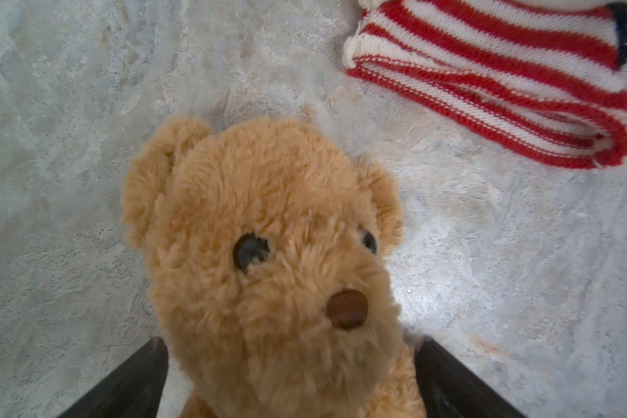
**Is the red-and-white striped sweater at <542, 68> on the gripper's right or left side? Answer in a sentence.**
To bring the tool in line with the red-and-white striped sweater at <542, 68>, nudge it right.

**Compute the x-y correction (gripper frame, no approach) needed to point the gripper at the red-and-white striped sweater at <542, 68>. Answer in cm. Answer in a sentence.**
In gripper coordinates, pointing the fingers straight at the red-and-white striped sweater at <542, 68> calls for a shift of 16.0 centimetres to the right and 8.7 centimetres up.

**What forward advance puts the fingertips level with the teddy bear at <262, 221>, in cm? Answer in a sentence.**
Only counting the approach direction, the teddy bear at <262, 221> is forward of the fingertip plane by 2.0 centimetres.

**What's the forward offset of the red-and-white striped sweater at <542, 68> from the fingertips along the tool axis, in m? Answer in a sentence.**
In the gripper's forward direction, the gap from the tips to the red-and-white striped sweater at <542, 68> measures 0.114 metres.

